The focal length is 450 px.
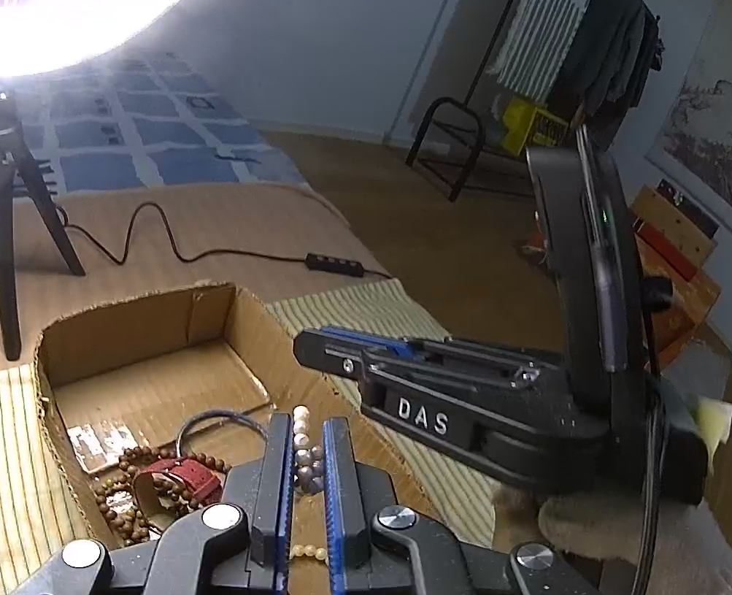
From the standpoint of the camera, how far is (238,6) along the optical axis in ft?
4.392

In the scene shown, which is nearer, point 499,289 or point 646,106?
point 499,289

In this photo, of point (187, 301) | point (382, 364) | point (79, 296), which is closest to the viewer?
point (382, 364)

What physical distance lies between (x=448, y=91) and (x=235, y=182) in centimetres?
189.5

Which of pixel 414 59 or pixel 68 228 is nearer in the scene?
pixel 68 228

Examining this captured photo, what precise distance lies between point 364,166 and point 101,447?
1.733 m

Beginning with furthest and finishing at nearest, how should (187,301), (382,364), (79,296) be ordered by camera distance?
(79,296), (187,301), (382,364)

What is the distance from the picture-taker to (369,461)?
0.284 metres

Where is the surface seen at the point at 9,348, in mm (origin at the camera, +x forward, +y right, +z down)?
(272, -279, 39)

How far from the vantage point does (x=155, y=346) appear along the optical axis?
0.320 m

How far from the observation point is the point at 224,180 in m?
0.625

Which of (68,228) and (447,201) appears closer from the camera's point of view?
(68,228)

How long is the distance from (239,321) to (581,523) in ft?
0.963

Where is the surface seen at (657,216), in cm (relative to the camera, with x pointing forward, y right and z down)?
(155.3, 121.7, -33.8)

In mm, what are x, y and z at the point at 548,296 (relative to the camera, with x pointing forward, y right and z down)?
(1546, 667, -7)

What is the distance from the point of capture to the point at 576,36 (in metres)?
1.778

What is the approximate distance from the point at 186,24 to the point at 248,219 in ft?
4.011

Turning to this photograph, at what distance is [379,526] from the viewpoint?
77mm

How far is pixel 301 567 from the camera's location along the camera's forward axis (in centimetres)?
24.3

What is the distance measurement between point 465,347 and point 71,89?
99.2cm

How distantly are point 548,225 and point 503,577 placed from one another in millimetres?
95

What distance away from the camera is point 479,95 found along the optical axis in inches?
87.25

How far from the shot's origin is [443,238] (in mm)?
1563
